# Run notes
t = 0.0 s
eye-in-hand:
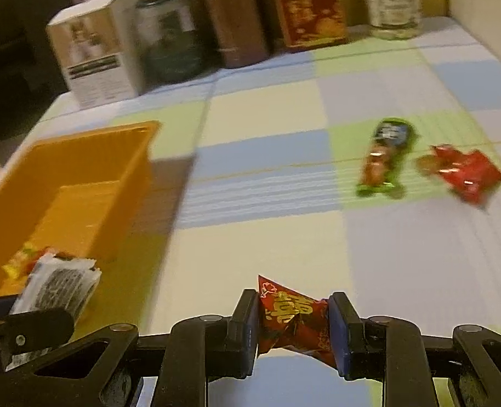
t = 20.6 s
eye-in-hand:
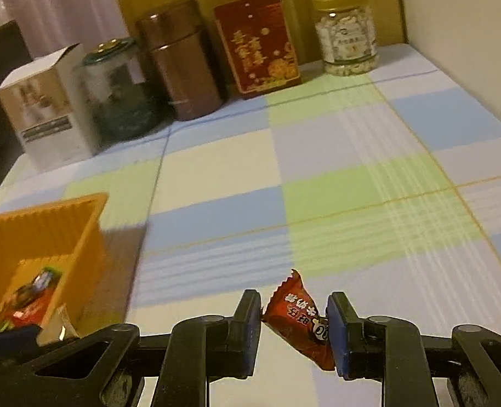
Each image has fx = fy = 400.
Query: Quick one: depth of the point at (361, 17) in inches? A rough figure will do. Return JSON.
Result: {"value_in": 23}
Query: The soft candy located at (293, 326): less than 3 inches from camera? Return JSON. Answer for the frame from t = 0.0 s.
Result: {"value": false}
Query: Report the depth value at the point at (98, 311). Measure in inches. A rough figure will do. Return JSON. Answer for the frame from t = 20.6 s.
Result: {"value_in": 15}
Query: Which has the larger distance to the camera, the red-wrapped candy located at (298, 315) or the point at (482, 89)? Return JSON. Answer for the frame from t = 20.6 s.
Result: {"value": "point at (482, 89)"}
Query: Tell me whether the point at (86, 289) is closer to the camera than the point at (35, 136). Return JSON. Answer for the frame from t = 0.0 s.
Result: {"value": true}
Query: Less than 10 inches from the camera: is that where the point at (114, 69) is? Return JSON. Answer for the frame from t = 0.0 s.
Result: {"value": false}
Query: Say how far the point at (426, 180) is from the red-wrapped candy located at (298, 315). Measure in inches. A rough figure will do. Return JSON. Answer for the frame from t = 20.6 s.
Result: {"value_in": 13}
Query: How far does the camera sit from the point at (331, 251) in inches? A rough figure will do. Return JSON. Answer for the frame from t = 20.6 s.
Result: {"value_in": 14}
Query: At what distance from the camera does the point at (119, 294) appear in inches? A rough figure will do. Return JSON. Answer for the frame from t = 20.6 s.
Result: {"value_in": 16}
